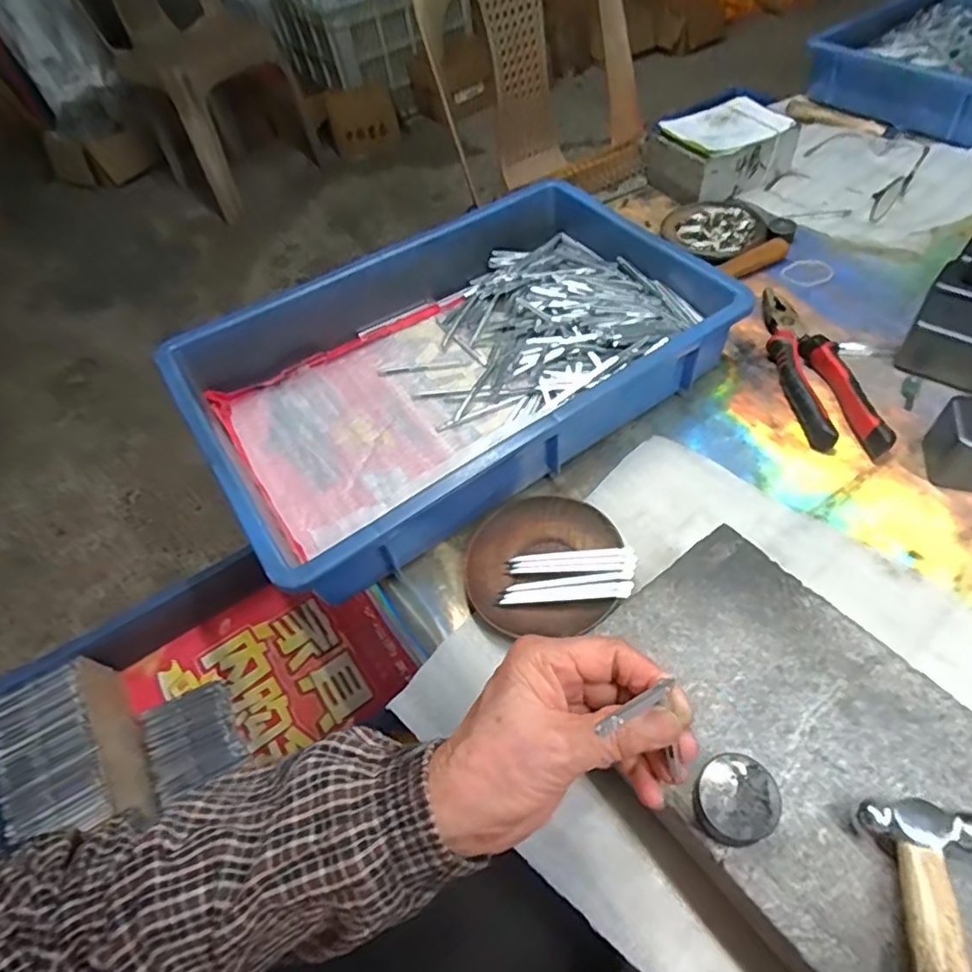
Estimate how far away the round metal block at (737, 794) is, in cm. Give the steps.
Edge pixels: (737, 753), (737, 848)
Actual size parallel to the image plane ≈ 4.6 cm
Size in pixels = 848 - 753 = 95 px
Focal length ≈ 610 px
Depth = focal length · actual size / size in pixels = 610 · 4.6 / 95 = 29.5 cm
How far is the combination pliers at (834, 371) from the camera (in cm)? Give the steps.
Edge pixels: (764, 288), (875, 463)
Actual size parallel to the image plane ≈ 18.5 cm
Size in pixels = √((875 - 764)² + (463 - 288)²) = 207 px
Depth = focal length · actual size / size in pixels = 610 · 18.5 / 207 = 54.5 cm
